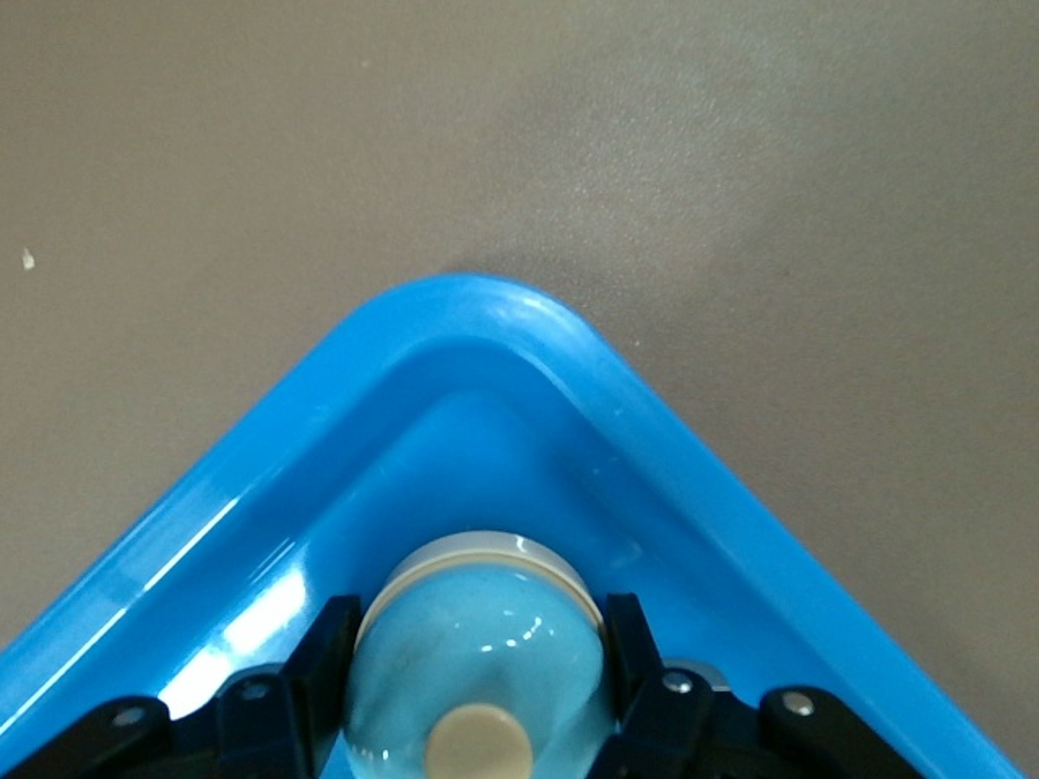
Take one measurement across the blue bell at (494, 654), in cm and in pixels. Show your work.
Physical size ≈ 5.2 cm
Edges: (354, 654), (604, 654)
Apparent size = 604 - 354 = 250 px
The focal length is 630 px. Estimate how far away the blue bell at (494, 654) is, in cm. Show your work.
Depth = focal length * physical size / apparent size = 630 * 5.2 / 250 = 13.1 cm
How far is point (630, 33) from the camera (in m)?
0.16
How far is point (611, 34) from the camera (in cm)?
15.7
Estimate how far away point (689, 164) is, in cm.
15.9
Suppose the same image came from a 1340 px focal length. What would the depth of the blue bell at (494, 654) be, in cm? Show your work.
Depth = focal length * physical size / apparent size = 1340 * 5.2 / 250 = 27.9 cm
